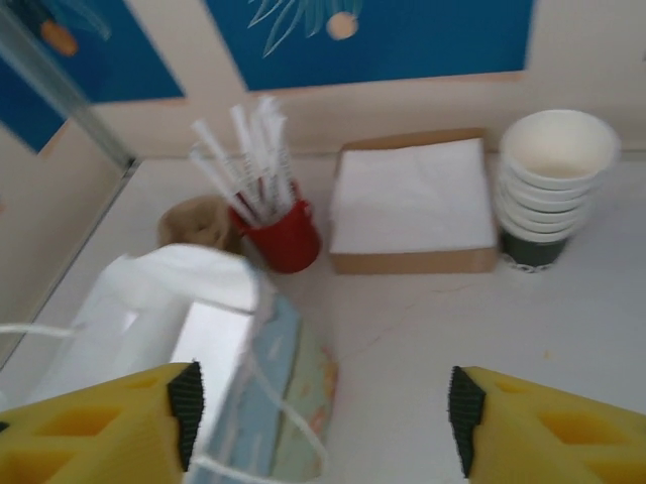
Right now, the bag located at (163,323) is 12.0 in from the gripper tips.
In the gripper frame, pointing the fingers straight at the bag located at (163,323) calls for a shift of 5.8 in to the left and 6.1 in down.
